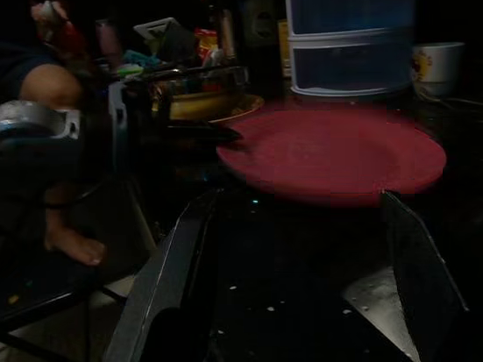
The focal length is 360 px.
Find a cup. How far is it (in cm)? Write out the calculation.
Pixel: (435, 64)
Edge pixels: (411, 69), (458, 69)
Size in pixels = 458 - 411 = 47 px
Physical size ≈ 7.5 cm
Depth = focal length × physical size / size in pixels = 360 × 7.5 / 47 = 57.4 cm
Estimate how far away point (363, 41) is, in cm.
59.4
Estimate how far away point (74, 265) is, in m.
0.890
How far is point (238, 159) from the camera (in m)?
0.322
